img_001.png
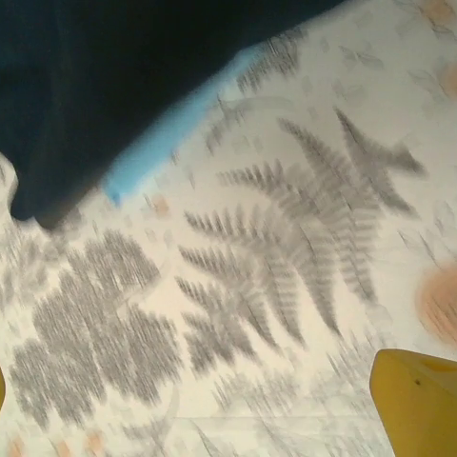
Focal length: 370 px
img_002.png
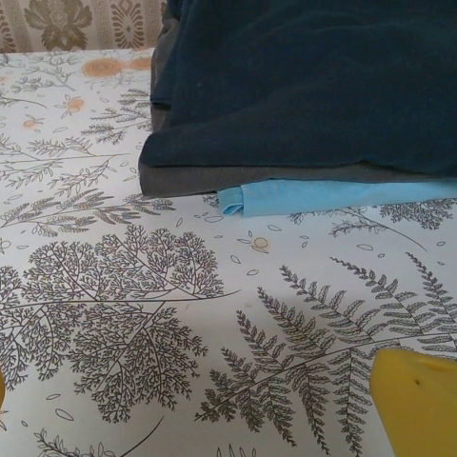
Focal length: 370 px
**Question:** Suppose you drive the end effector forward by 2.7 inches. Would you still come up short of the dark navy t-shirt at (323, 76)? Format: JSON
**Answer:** {"result": true}

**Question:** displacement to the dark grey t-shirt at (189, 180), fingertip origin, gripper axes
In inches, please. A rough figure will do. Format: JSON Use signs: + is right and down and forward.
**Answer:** {"right_in": 0, "down_in": 0, "forward_in": 5}

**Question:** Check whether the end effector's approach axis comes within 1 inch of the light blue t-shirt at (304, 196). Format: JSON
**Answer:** {"result": false}

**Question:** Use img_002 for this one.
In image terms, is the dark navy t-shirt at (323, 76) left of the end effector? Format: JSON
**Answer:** {"result": false}

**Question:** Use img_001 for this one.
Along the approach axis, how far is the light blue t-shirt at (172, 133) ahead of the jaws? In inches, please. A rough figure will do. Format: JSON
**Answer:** {"result_in": 5}

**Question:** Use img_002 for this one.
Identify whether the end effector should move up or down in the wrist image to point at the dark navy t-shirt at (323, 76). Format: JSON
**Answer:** {"result": "up"}

